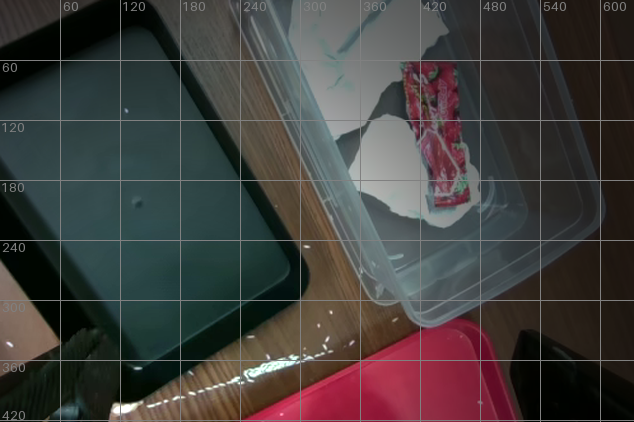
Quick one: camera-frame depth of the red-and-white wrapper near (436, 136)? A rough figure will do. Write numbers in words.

Thirty-seven centimetres

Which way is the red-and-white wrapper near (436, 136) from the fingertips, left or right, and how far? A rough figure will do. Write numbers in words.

Right eleven centimetres

